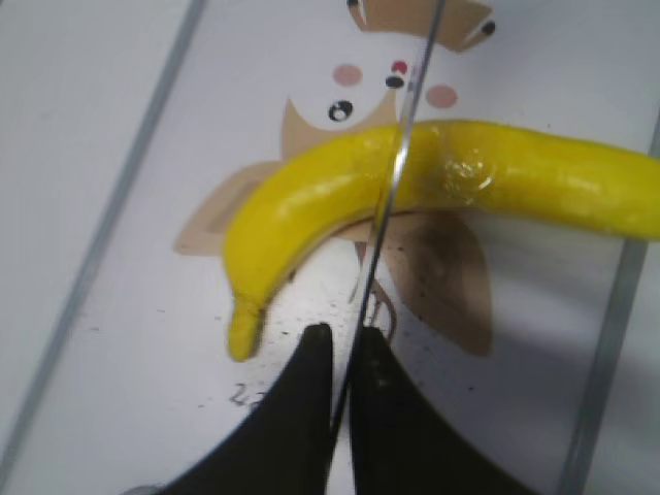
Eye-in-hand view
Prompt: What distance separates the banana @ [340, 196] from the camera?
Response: The banana @ [340, 196] appears at a camera distance of 187 millimeters.

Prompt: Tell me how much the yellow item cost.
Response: Can't tell from the photo.

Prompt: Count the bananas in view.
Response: There is one banana.

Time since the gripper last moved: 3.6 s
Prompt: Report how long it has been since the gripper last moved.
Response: The gripper last moved 3.6 s ago.

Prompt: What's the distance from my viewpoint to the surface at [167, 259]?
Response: Measured from the camera, the surface at [167, 259] is 229 millimeters away.

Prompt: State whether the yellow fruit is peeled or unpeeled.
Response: Unpeeled.

